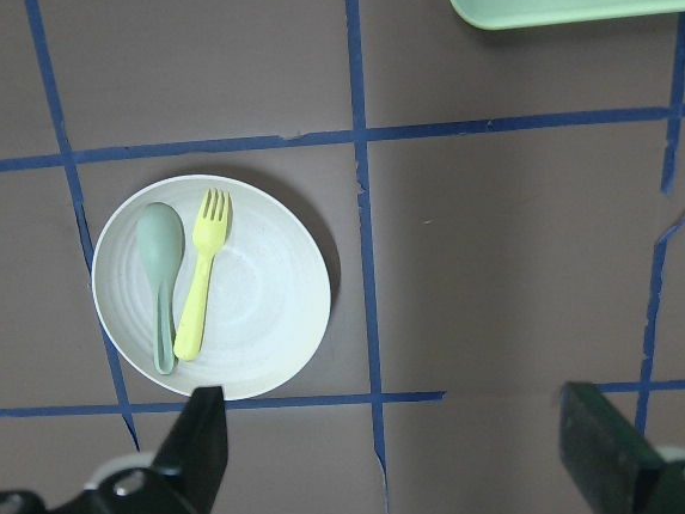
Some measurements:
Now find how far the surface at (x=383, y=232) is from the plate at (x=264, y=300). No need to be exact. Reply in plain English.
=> Measured in 3D, the distance from the plate at (x=264, y=300) to the surface at (x=383, y=232) is 119 mm.
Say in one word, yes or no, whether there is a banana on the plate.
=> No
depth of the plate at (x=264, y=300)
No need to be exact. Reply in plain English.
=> The range from the camera to the plate at (x=264, y=300) is 486 mm.
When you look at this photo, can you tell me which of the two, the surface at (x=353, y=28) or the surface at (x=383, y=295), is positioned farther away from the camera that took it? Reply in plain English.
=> Between the surface at (x=353, y=28) and the surface at (x=383, y=295), the more distant from the lens is the surface at (x=383, y=295).
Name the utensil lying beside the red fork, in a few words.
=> A spoon; the fork is yellow.
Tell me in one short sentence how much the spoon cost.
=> I can't tell the spoon's price from the photo.
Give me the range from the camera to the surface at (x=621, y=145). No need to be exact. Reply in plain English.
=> Measured from the camera, the surface at (x=621, y=145) is 428 mm away.
